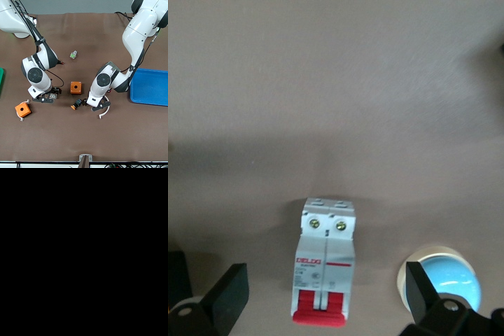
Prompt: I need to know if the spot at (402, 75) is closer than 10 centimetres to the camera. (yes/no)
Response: no

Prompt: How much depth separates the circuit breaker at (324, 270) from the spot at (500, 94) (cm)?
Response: 4.2 centimetres

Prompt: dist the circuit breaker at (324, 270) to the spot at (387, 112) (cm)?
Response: 12.4 centimetres

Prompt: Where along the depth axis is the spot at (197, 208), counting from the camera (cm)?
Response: 22.3 centimetres

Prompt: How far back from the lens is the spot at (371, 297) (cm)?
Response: 23.8 centimetres

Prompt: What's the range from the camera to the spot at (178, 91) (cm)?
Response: 20.7 centimetres

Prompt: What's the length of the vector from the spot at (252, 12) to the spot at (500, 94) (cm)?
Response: 19.6 centimetres

